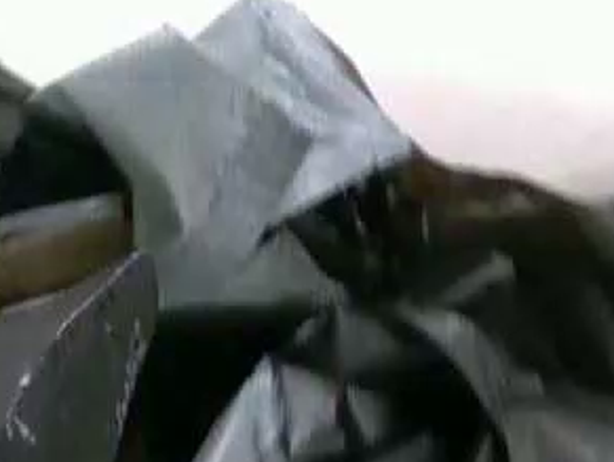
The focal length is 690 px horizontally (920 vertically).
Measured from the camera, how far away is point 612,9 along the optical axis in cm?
25.8

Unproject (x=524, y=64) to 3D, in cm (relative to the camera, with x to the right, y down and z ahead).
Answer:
(8.9, -5.1, 27.3)

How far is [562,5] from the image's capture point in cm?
26.6

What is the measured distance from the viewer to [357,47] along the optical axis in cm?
30.2

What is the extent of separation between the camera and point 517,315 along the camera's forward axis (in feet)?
0.79

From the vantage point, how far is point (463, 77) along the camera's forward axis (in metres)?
0.28

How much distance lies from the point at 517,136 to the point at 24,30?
10.24 inches

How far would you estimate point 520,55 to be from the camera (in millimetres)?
274

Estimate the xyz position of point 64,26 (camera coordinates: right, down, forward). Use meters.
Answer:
(-0.123, -0.078, 0.365)

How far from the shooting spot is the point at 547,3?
0.879 ft

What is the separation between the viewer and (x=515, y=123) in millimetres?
276

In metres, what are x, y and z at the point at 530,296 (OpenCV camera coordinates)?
(0.081, 0.018, 0.241)

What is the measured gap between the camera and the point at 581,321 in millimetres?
235
